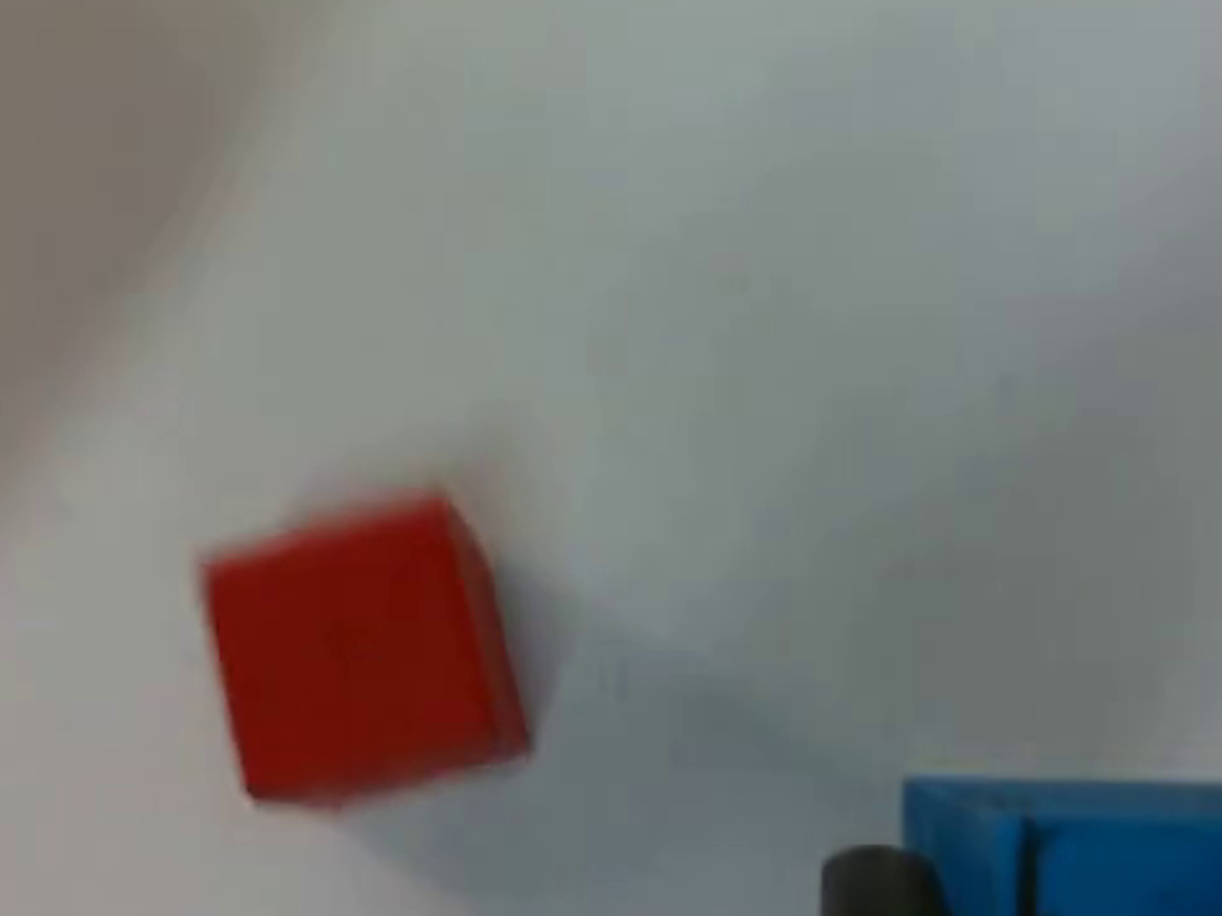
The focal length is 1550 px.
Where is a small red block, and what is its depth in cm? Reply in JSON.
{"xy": [358, 636], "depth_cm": 16.7}
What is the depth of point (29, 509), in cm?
19.8
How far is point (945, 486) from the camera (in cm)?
19.6
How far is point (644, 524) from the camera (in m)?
0.20
